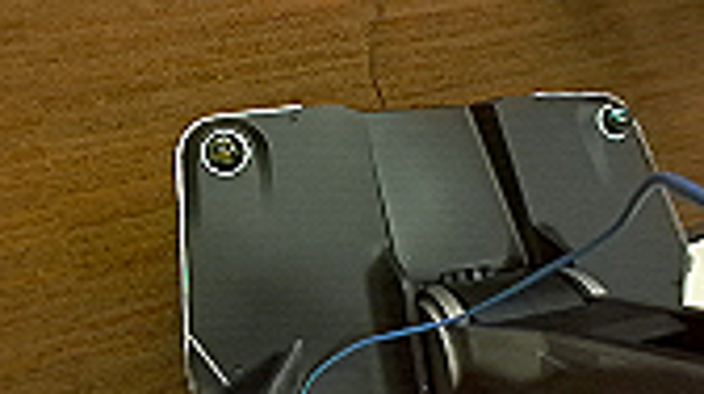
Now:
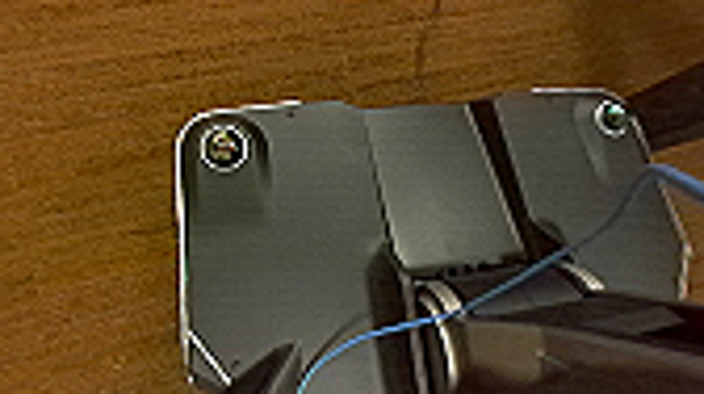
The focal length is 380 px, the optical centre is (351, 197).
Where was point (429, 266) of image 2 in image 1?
[430, 270]
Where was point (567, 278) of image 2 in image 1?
[569, 283]
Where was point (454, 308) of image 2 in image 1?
[456, 312]
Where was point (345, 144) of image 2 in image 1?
[346, 148]
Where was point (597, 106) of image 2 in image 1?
[597, 110]
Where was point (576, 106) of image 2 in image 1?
[577, 110]
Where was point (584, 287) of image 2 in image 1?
[586, 292]
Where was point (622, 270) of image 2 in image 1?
[624, 274]
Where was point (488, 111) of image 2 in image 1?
[488, 114]
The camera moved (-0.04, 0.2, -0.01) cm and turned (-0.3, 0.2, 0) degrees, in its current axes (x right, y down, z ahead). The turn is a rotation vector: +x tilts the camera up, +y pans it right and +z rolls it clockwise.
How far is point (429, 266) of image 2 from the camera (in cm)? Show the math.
Match in image 1: (430, 270)
Lens distortion: small
Corrected for the turn = (430, 270) rotated by (0.3, -0.2, 0) degrees = (429, 268)
Parallax in y = 268 - 266 = 2 px, too small to triangulate
Depth ≈ 46.9 cm
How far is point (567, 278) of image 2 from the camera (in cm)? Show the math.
Match in image 1: (569, 283)
Lens distortion: small
Corrected for the turn = (569, 283) rotated by (0.3, -0.2, 0) degrees = (567, 281)
Parallax in y = 281 - 278 = 3 px, too small to triangulate
Depth ≈ 38.1 cm
